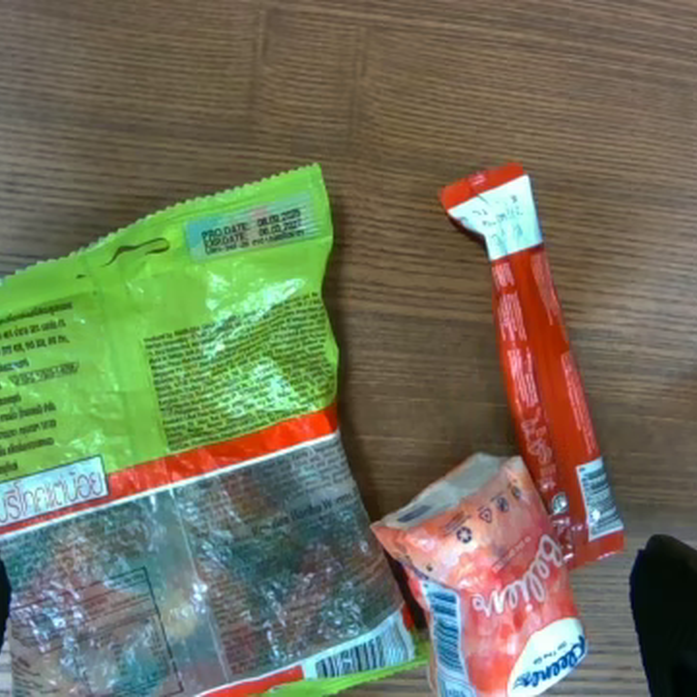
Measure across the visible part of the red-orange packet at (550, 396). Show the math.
Actual size ≈ 15.2 cm
Edges: (479, 173), (601, 556)
Size in the image = √((601 - 479)² + (556 - 173)²) = 402 px
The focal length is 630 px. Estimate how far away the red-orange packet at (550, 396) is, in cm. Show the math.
Distance from the camera = focal length · actual size / size in the image = 630 · 15.2 / 402 = 23.8 cm
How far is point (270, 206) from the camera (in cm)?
19.5
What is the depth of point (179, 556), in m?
0.186
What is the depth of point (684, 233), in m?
0.250
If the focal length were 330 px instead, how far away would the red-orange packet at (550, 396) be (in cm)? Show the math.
Distance from the camera = focal length · actual size / size in the image = 330 · 15.2 / 402 = 12.5 cm
